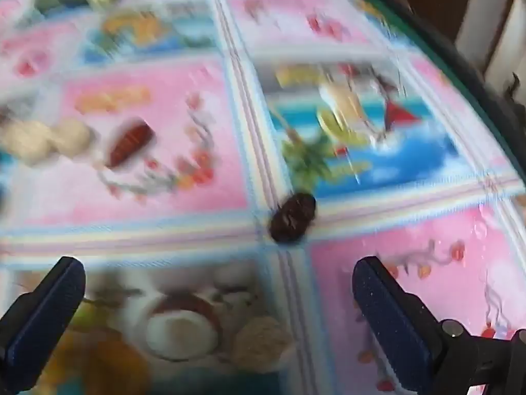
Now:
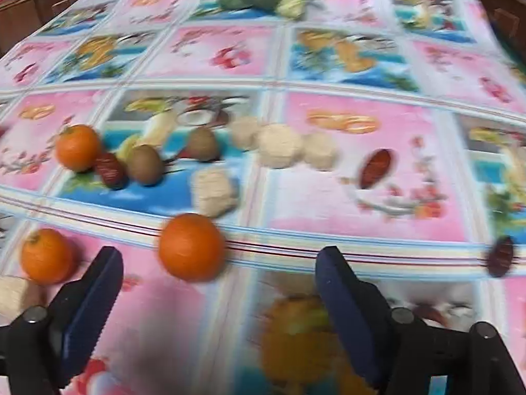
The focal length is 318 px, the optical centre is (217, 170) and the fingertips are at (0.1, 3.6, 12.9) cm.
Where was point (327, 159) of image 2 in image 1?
[73, 145]
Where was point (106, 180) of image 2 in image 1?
out of view
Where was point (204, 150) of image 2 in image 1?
out of view
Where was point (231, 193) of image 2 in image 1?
out of view
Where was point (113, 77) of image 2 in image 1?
out of view
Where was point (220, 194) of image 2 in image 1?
out of view
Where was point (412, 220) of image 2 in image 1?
[171, 194]
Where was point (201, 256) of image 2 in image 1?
out of view
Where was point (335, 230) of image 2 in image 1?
[81, 220]
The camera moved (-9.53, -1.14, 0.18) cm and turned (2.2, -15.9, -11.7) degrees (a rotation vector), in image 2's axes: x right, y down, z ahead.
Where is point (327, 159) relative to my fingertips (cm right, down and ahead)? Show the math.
Same point in image 1: (73, 145)
Lens distortion: too large to triangulate
Depth by eye ≈ 18.5 cm
Right of the camera ≈ 6.7 cm
Down from the camera ≈ -0.7 cm
Offset = (right, down, depth) − fingertips = (6.7, -0.7, 18.5) − (0.1, 3.6, 12.9) = (6.6, -4.3, 5.6) cm
Would the fingertips close on that exact spot? no
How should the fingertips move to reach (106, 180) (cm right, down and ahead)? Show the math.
Same point in image 1: out of view, so can't triangulate
Depth by eye ≈ 19.7 cm
Right of the camera ≈ -7.2 cm
Down from the camera ≈ 0.7 cm
Offset = (right, down, depth) − fingertips = (-7.2, 0.7, 19.7) − (0.1, 3.6, 12.9) = (-7.3, -2.9, 6.8) cm
Would the fingertips close on that exact spot? no
